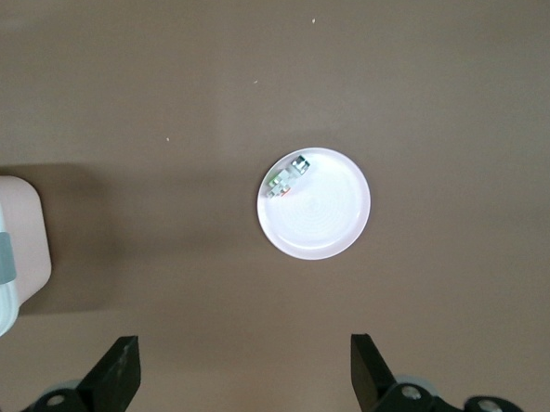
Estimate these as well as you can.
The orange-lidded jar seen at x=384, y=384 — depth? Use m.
The camera can't see the orange-lidded jar from here.

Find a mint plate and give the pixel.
I don't see any mint plate in this image.

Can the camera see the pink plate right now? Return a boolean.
true

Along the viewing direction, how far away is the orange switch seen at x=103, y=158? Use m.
I can't tell, because I don't see any orange switch.

